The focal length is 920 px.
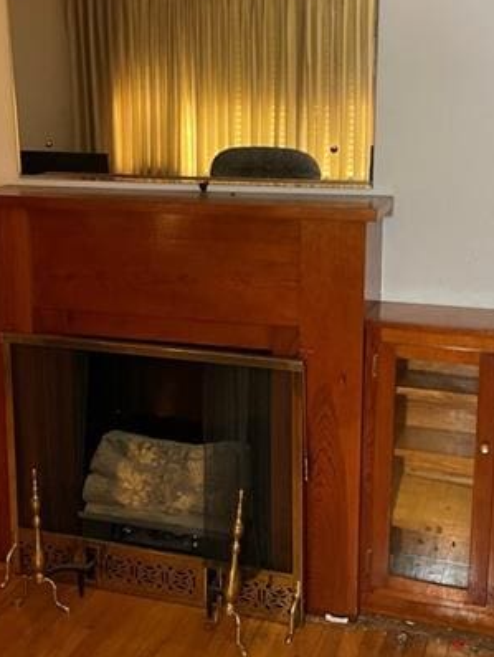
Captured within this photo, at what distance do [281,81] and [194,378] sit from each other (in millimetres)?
902

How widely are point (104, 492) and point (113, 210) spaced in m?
0.88

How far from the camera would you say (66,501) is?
9.44 feet

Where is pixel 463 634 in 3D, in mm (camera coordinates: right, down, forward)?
(600, 850, 2633)

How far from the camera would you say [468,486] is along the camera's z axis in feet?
8.48

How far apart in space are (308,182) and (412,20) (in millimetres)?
525

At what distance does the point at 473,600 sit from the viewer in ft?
8.51

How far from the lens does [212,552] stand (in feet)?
8.90

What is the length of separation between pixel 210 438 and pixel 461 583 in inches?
31.7

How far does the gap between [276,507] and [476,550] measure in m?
0.56

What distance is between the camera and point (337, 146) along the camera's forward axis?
261cm

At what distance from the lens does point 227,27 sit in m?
2.61

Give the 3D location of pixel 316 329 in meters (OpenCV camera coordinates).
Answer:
(0.19, 0.00, 2.53)

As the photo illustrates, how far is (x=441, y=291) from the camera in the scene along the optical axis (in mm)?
2675

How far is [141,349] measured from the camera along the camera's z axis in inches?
105

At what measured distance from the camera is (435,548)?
264cm

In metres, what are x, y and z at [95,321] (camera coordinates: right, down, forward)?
(-0.45, -0.02, 2.74)

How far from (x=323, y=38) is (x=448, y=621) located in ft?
5.44
